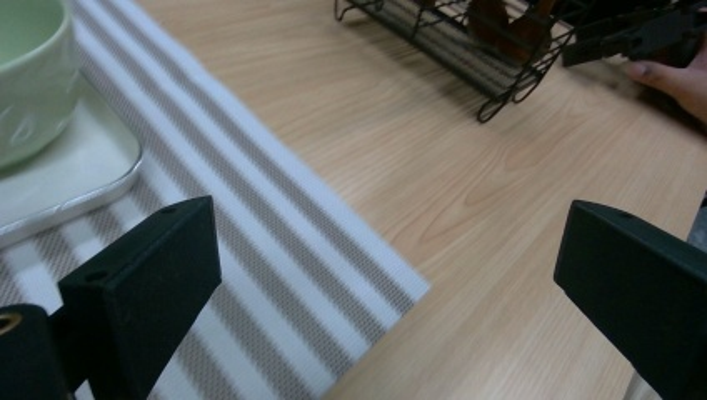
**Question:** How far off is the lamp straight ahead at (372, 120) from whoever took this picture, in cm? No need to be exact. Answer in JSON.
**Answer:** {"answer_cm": null}

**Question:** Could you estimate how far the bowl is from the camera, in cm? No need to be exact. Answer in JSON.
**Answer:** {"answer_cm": 15}

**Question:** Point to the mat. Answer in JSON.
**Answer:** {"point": [275, 242]}

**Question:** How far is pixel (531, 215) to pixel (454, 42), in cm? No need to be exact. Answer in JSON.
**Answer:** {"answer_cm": 21}

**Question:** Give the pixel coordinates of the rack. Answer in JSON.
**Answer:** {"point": [466, 50]}

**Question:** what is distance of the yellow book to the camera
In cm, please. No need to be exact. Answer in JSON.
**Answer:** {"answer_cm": null}

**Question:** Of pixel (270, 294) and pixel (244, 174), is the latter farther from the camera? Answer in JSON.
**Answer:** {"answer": true}

